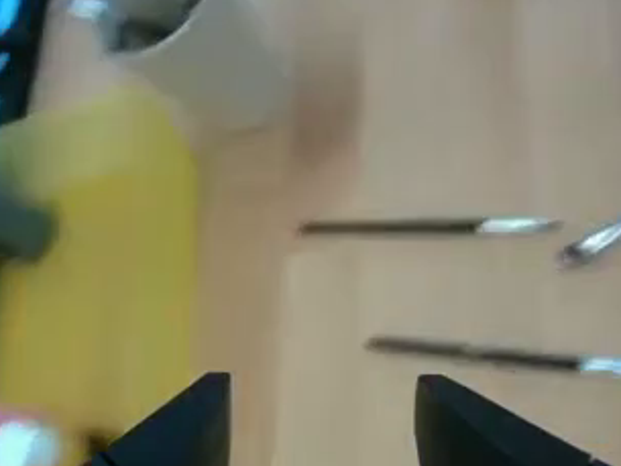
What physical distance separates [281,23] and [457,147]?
0.164 metres

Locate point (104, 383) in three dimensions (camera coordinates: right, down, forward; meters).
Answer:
(-0.133, 0.097, 0.409)

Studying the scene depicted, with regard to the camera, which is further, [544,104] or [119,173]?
[119,173]

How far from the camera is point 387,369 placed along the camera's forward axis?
1.129 feet

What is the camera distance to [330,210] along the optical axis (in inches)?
15.48

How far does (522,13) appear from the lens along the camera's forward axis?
393 mm

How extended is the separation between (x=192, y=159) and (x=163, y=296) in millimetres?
97

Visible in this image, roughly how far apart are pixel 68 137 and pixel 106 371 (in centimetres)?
16.7

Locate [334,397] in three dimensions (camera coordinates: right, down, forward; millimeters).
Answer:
(12, 89, 349)

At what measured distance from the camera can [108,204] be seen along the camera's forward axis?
465 mm

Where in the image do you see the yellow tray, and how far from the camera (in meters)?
[82,263], 0.455 meters

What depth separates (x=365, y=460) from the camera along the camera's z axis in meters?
0.330

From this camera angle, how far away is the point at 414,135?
1.280 ft

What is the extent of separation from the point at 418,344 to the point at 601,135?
140mm

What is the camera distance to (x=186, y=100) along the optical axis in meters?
0.392

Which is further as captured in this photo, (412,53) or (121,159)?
(121,159)

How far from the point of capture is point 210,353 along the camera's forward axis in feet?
1.273

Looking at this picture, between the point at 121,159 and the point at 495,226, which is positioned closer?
the point at 495,226
